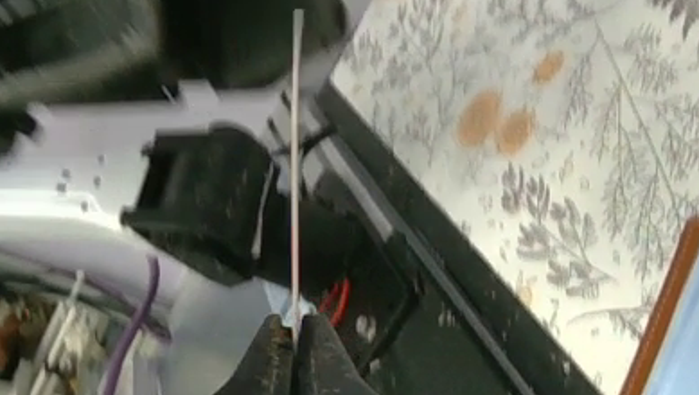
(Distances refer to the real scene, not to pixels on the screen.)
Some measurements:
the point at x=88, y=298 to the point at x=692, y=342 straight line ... 66cm
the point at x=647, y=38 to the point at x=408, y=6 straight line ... 27cm
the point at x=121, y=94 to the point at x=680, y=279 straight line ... 21cm
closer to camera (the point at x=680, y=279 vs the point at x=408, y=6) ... The point at x=680, y=279
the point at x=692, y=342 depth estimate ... 28cm
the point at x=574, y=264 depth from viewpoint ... 36cm
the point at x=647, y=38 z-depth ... 38cm
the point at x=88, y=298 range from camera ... 81cm
